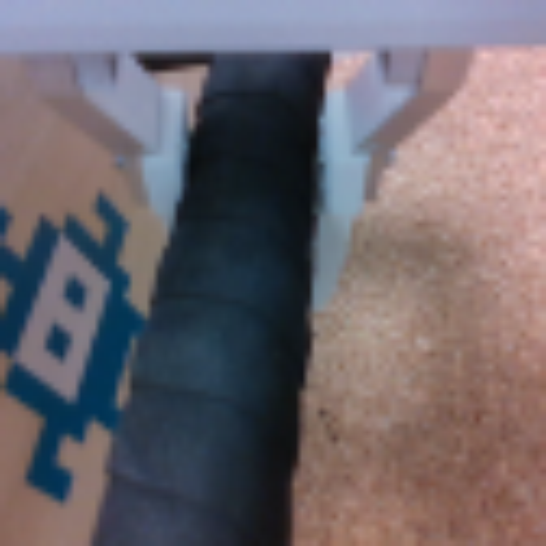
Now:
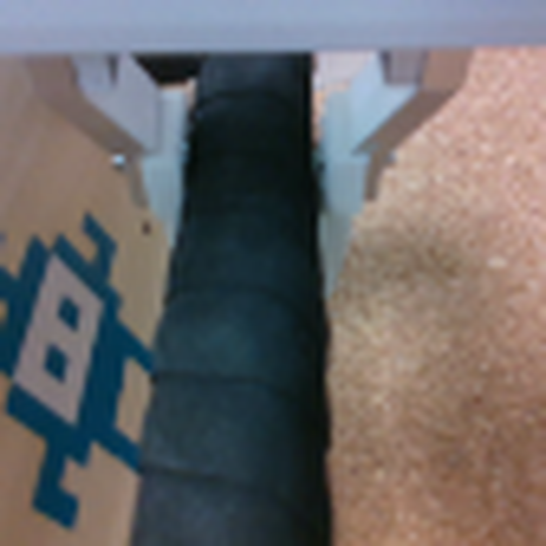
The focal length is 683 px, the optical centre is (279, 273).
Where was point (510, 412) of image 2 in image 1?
out of view
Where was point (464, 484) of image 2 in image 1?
out of view
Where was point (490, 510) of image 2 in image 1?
out of view
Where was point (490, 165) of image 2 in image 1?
out of view
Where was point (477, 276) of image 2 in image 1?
out of view
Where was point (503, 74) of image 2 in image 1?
out of view
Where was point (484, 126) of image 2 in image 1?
out of view
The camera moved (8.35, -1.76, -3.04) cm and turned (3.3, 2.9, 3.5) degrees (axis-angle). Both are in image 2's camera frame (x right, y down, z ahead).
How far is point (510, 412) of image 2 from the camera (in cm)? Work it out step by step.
Match in image 1: out of view, so can't triangulate
Depth by eye ≈ 24.8 cm
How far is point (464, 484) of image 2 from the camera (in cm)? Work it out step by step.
Match in image 1: out of view, so can't triangulate
Depth by eye ≈ 23.9 cm
